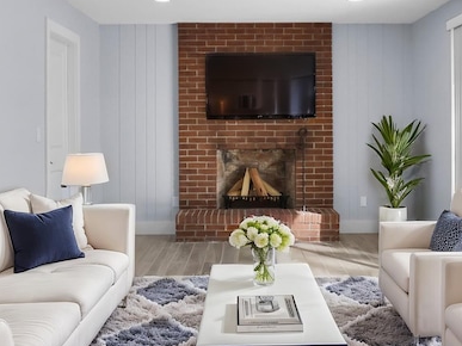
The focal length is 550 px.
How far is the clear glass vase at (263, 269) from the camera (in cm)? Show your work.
Opposite edges: (264, 248), (263, 285)
True span ~ 20.9 cm
Apparent span = sqrt((264 - 263)**2 + (285 - 248)**2) = 37 px
Depth = focal length * true span / apparent span = 550 * 20.9 / 37 = 310.7 cm
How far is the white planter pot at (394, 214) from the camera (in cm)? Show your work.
Opposite edges: (378, 213), (407, 213)
True span ~ 31.9 cm
Apparent span = 407 - 378 = 29 px
Depth = focal length * true span / apparent span = 550 * 31.9 / 29 = 605.0 cm
